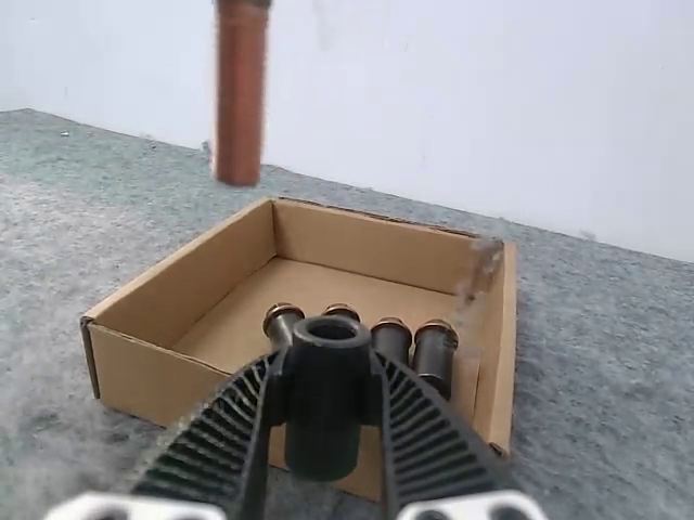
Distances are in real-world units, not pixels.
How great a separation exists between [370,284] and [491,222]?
0.184 metres

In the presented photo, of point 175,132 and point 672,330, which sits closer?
point 672,330

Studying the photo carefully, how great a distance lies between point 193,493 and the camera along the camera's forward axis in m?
0.078

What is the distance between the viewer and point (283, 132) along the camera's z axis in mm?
534

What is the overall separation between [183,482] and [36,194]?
43.2 cm

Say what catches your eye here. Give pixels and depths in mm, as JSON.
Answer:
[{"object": "black sleeve", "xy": [324, 401], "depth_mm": 116}, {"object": "box", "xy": [164, 362], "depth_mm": 201}]

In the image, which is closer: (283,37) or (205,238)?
(205,238)

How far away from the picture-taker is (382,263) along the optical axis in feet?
1.114

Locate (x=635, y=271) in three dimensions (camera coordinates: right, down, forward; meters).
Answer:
(0.232, 0.009, 0.408)

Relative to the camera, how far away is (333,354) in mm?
112

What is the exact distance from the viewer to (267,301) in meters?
0.310

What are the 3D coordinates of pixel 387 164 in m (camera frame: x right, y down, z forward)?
(0.031, -0.099, 0.499)

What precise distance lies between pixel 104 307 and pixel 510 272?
0.210m

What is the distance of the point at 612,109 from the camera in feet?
1.337

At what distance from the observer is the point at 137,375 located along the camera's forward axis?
0.208 metres

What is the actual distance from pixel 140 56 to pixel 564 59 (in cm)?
44.4

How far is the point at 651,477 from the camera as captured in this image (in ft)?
0.734

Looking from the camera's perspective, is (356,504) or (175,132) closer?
(356,504)
